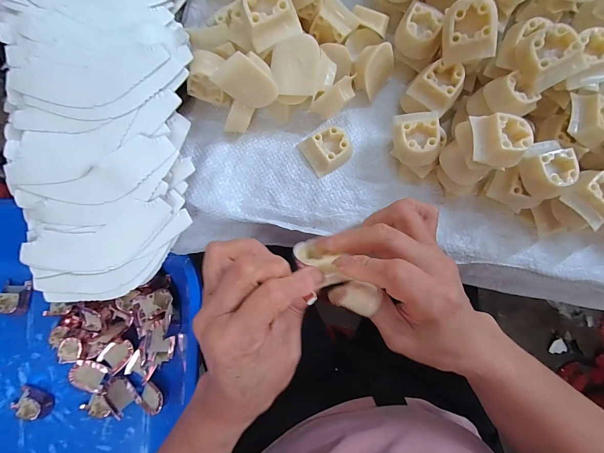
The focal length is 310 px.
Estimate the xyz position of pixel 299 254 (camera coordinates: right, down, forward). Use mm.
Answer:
(-1, 20, 217)

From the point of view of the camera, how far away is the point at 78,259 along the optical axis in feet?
0.81

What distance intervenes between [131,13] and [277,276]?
254 millimetres

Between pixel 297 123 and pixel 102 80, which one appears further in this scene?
pixel 297 123

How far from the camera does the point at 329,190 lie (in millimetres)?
289

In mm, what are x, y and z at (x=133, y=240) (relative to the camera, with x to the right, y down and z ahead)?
(-137, 11, 253)

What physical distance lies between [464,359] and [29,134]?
352 mm

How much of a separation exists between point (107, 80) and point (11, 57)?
0.08 metres

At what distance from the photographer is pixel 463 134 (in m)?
0.25

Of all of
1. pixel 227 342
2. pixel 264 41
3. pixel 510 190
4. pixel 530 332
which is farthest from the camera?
pixel 530 332

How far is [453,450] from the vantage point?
255 millimetres

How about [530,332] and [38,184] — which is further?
[530,332]

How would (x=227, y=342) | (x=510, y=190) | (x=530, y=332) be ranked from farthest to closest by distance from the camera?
(x=530, y=332) → (x=510, y=190) → (x=227, y=342)

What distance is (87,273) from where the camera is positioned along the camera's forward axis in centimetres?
25.2

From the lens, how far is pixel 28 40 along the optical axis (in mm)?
235

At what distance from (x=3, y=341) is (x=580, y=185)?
753 mm

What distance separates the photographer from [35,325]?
485 millimetres

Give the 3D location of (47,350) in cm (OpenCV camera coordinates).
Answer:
(-40.2, 19.6, 48.8)

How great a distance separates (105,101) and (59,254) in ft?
0.41

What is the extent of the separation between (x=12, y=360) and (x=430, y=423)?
23.57 inches

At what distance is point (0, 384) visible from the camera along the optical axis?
477 millimetres

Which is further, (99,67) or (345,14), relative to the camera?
(345,14)

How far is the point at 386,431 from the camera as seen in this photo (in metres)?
0.26
